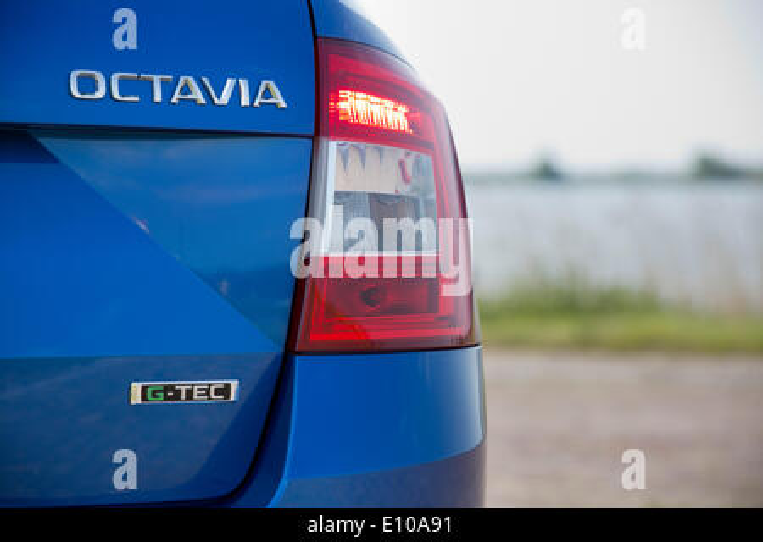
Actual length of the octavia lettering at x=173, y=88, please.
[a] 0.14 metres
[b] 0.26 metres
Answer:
b
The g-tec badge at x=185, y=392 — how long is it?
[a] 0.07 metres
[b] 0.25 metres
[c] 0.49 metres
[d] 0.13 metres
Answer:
d
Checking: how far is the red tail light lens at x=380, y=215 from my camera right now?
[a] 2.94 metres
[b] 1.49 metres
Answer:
b
